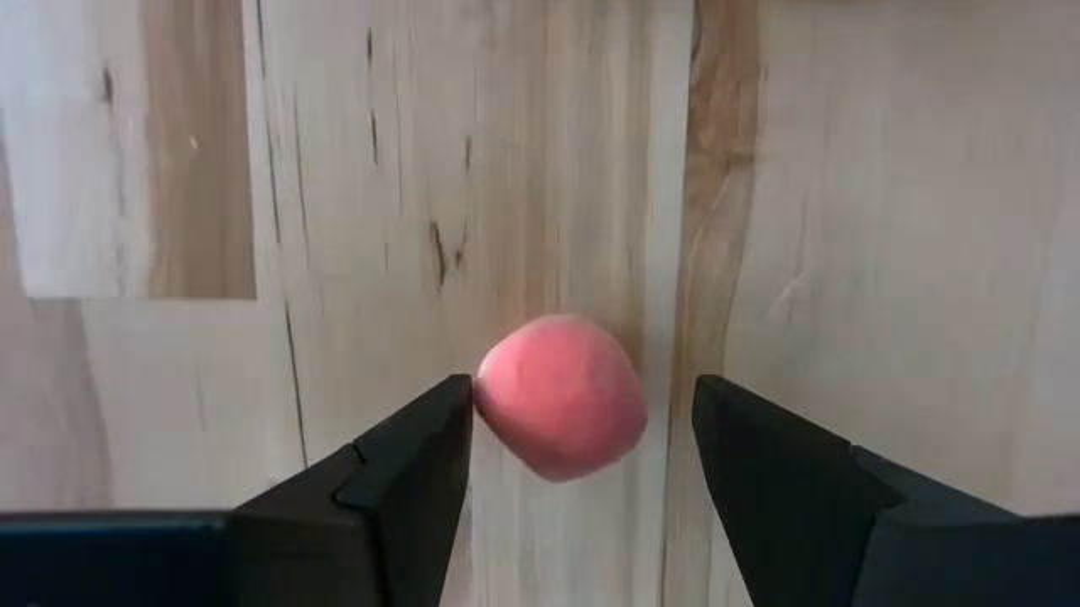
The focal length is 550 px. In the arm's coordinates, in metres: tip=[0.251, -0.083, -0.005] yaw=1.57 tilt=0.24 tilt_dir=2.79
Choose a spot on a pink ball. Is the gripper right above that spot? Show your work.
Pink ball: at (561, 395)
Where the gripper would land: (593, 403)
Offset right in the picture ~ -0.007 m
Offset up in the picture ~ 0.004 m
Picture right, in the arm's axes = (cos(yaw), sin(yaw)) = (cos(1.57), sin(1.57)) = (0.001, 1.000)
Picture up, in the arm's axes = (-sin(yaw), cos(yaw)) = (-1.000, 0.001)
Move = offset right * picture right + offset up * picture up = -0.007 * (0.001, 1.000) + 0.004 * (-1.000, 0.001) = (-0.004, -0.007) m
New position = tip + move = (0.251, -0.083) + (-0.004, -0.007) = (0.247, -0.090) m
Length of the move = sqrt((-0.004)**2 + (-0.007)**2) = 0.008 m
Lined up (within 0.02 m)? 0.008 < 0.02, so yes
